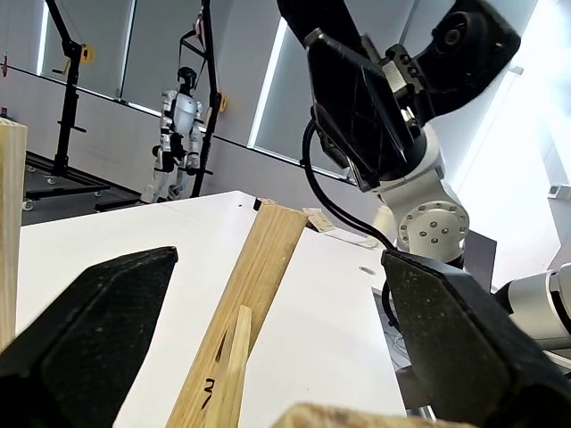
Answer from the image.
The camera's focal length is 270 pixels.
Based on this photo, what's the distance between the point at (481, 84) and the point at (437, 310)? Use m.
0.161 m or so.
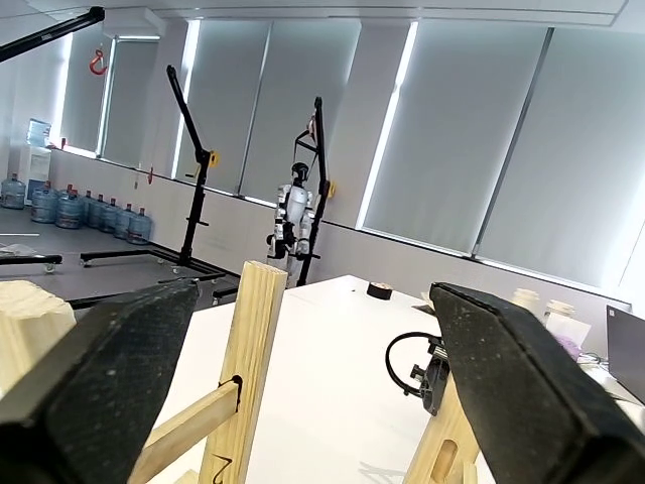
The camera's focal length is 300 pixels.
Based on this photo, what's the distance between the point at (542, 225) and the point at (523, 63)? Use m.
1.170 m or so.
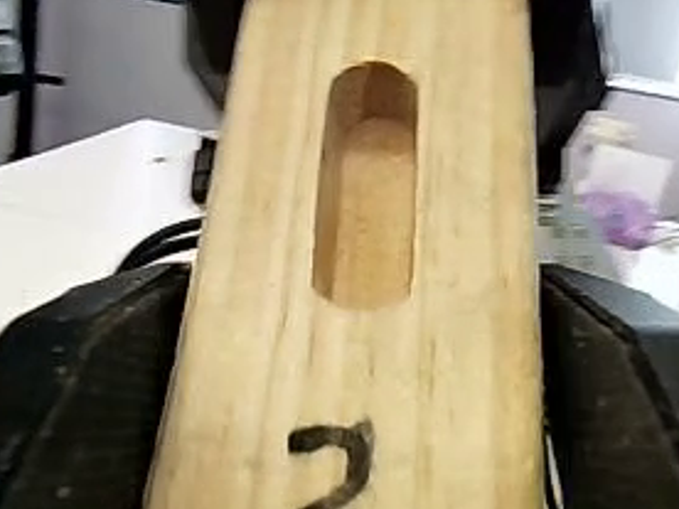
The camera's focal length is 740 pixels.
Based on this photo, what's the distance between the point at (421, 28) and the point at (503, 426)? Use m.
0.059 m or so.
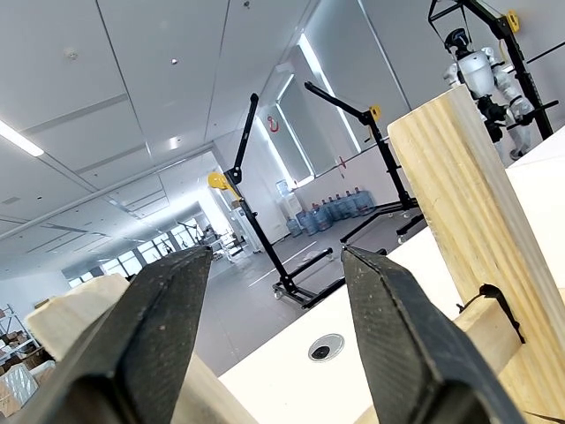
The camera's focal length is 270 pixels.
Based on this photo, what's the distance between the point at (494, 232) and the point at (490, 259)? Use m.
0.013 m or so.
